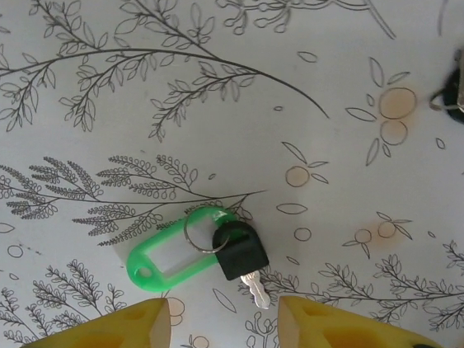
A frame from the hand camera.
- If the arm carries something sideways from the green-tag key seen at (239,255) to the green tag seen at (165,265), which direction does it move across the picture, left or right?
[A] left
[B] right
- A
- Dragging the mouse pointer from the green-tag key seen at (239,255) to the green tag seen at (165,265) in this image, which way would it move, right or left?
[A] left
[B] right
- A
